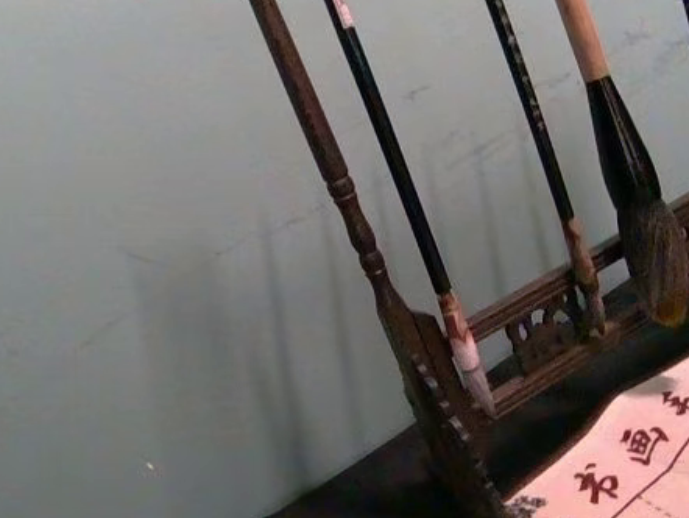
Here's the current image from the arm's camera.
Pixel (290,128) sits 384 mm from the camera.
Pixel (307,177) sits 393 mm from the camera.
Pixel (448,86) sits 415 mm from the camera.
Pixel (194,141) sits 363 mm from the camera.
